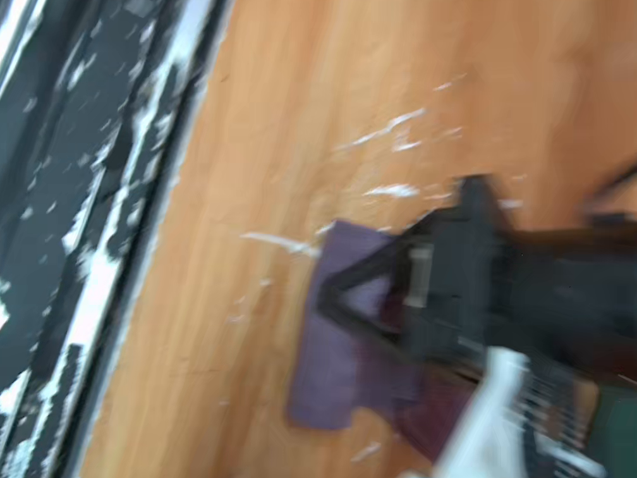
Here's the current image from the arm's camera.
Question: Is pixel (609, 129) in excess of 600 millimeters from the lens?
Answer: No

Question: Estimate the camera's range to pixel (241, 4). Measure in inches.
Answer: It's about 9.1 inches away.

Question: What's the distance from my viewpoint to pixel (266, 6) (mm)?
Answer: Depth: 237 millimeters.

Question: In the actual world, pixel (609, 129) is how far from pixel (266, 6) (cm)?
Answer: It's about 34.3 centimeters.

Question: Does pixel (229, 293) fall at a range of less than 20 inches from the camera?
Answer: Yes

